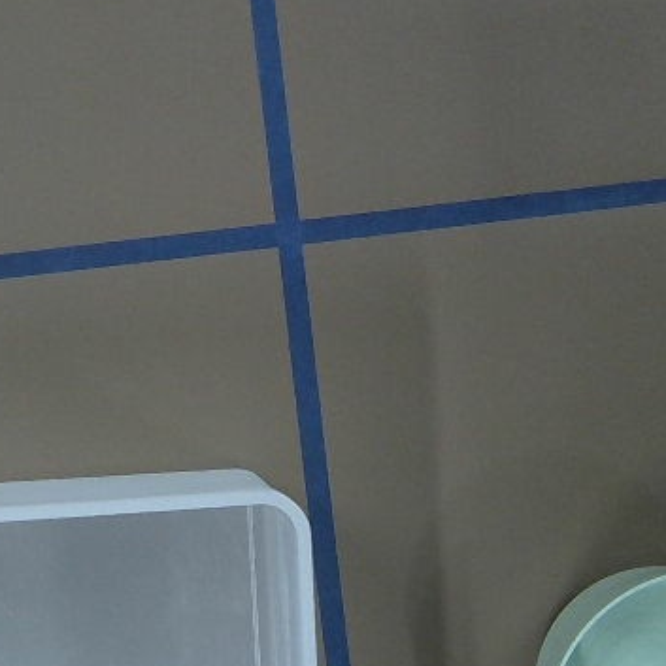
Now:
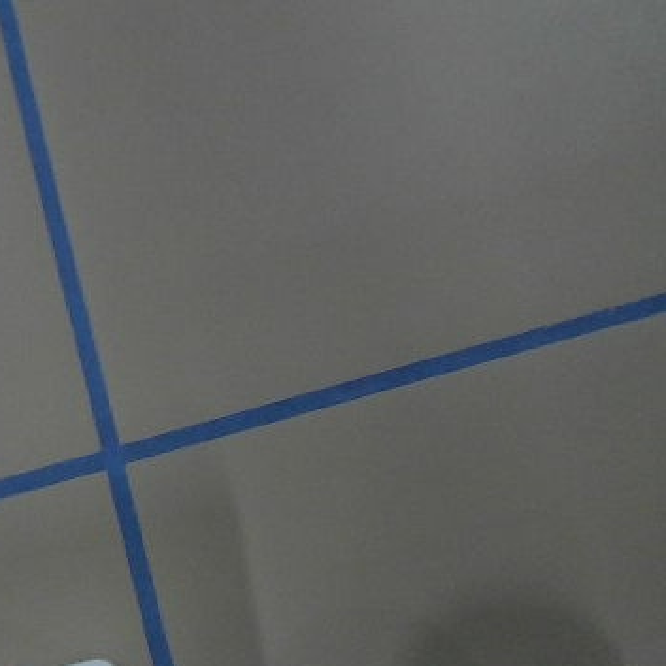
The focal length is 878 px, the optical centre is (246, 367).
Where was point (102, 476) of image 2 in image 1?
[273, 253]
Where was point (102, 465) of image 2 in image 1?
[275, 240]
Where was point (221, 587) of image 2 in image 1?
[400, 407]
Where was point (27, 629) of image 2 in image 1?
[160, 422]
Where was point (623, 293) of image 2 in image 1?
out of view
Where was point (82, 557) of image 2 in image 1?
[236, 346]
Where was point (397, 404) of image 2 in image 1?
[649, 218]
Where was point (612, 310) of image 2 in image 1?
out of view
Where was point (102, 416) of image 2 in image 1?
[284, 176]
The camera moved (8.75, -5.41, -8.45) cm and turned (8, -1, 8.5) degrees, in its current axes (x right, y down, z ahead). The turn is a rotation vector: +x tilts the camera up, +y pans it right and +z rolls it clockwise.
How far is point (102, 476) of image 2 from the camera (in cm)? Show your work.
Match in image 1: (273, 253)
Lens distortion: small
With the camera's turn undone = (273, 253) rotated by (-8, 1, -8.5) degrees = (280, 372)
Shift in x = 280 - 102 = 178 px
Pixels from centre = 280 - 246 = 34 px
Depth = (focal length * move right - pixels from centre * move ahead) / shift = (878 * 8.75 - 34 * (-8.45)) / 178 = (7682.5 - (-287.3)) / 178 = 7969.8 / 178 = 44.8 cm
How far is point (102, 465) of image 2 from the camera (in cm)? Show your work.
Match in image 1: (275, 240)
Lens distortion: small
With the camera's turn undone = (275, 240) rotated by (-8, 1, -8.5) degrees = (280, 359)
Shift in x = 280 - 102 = 178 px
Pixels from centre = 280 - 246 = 34 px
Depth = (focal length * move right - pixels from centre * move ahead) / shift = (878 * 8.75 - 34 * (-8.45)) / 178 = (7682.5 - (-287.3)) / 178 = 7969.8 / 178 = 44.8 cm
